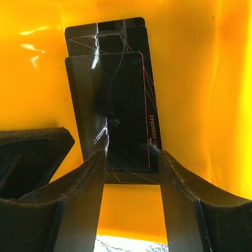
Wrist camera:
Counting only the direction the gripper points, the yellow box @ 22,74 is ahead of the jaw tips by 0.6 in.
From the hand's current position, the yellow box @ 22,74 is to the left.
